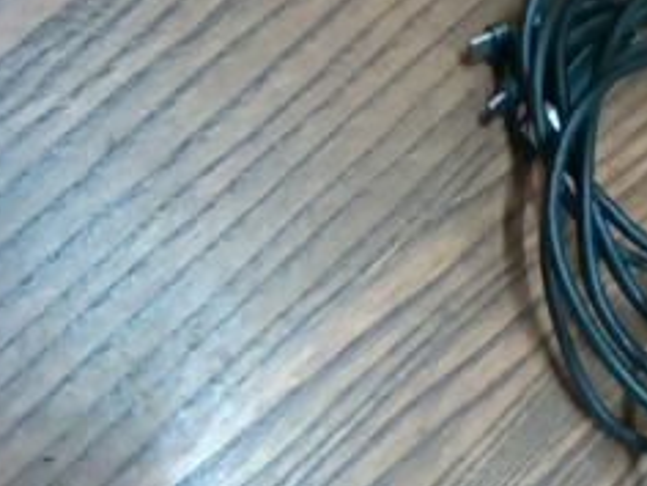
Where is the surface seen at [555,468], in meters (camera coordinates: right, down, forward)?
(0.063, 0.062, 0.237)

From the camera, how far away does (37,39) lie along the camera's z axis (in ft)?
0.750

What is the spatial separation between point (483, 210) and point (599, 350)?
0.050 meters

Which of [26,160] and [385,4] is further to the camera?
[385,4]

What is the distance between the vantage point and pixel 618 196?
0.853 feet

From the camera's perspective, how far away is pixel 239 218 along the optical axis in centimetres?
23.1

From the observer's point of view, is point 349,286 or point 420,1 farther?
point 420,1

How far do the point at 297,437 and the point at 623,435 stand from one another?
0.091m

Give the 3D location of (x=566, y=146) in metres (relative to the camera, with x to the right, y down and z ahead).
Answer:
(0.067, -0.027, 0.240)

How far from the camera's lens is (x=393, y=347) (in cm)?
23.3

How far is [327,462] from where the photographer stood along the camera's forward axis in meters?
0.223

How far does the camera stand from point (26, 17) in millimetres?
229

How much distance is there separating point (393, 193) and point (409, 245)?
0.015 meters

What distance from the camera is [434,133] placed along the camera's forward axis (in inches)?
9.81

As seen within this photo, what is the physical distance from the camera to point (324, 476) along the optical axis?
0.729 ft

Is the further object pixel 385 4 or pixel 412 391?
pixel 385 4

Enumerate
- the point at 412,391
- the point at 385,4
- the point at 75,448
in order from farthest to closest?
1. the point at 385,4
2. the point at 412,391
3. the point at 75,448

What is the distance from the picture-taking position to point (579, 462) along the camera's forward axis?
0.783ft

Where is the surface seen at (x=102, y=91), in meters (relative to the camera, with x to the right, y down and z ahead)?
(-0.051, -0.036, 0.230)

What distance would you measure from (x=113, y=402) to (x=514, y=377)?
100mm

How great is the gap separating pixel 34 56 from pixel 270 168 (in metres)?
0.059

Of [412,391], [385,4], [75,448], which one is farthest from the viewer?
[385,4]

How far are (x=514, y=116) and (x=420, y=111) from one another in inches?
1.14
